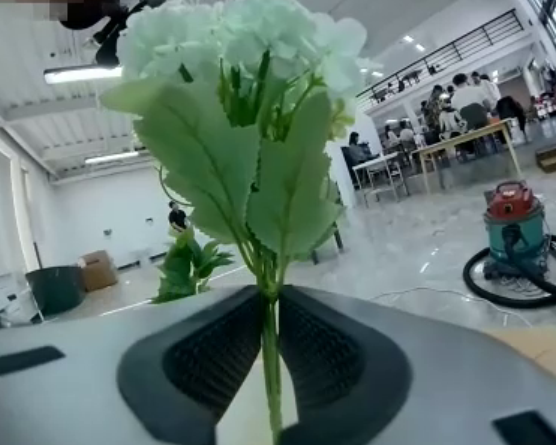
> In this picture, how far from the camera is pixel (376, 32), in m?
2.791
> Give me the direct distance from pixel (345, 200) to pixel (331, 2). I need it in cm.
355.8
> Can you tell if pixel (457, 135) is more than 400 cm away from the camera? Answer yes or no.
No
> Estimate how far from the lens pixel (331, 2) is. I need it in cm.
196.6
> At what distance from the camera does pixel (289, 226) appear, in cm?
12.4
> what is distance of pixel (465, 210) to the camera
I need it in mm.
1988
